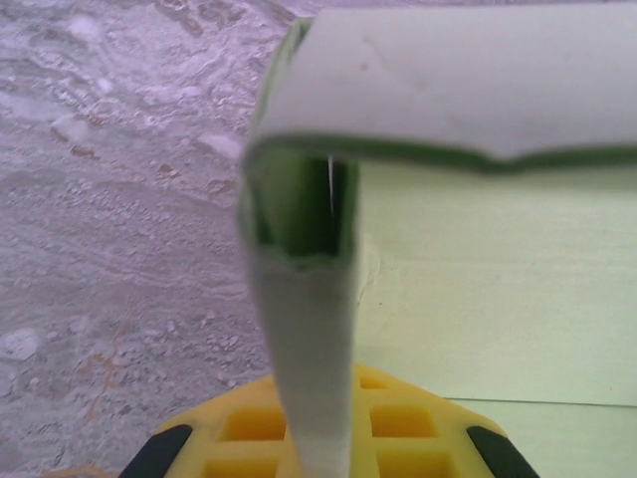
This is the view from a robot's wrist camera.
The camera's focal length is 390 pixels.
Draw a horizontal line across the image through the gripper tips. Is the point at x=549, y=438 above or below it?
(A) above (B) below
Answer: (B) below
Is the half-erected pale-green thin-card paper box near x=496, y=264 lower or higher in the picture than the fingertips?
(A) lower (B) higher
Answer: (B) higher
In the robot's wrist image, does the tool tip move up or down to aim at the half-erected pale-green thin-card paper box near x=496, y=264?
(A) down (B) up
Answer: (B) up
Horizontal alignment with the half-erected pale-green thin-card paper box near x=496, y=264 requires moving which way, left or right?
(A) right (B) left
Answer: (A) right
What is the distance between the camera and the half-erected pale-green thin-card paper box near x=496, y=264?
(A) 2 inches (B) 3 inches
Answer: (B) 3 inches
